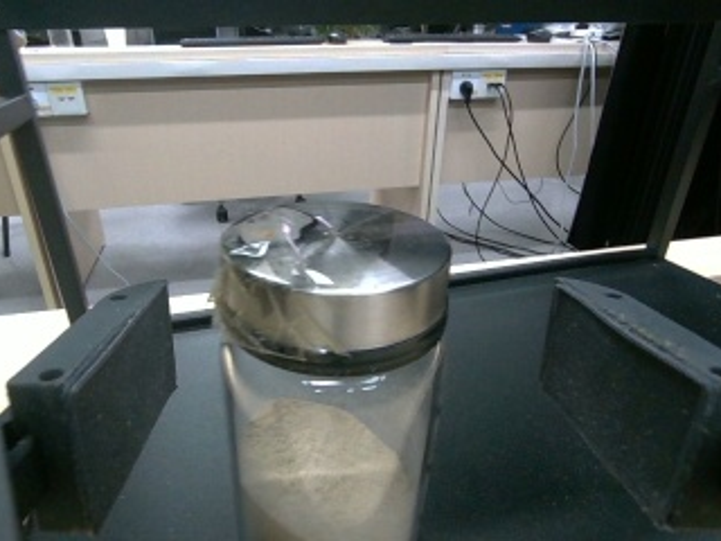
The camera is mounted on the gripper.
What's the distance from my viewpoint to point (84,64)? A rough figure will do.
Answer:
Looks like 119 cm.
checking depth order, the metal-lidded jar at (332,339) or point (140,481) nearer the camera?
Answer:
The metal-lidded jar at (332,339) sits closer.
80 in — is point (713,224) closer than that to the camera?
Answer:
yes
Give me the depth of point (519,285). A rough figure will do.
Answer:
About 32 cm from the camera.
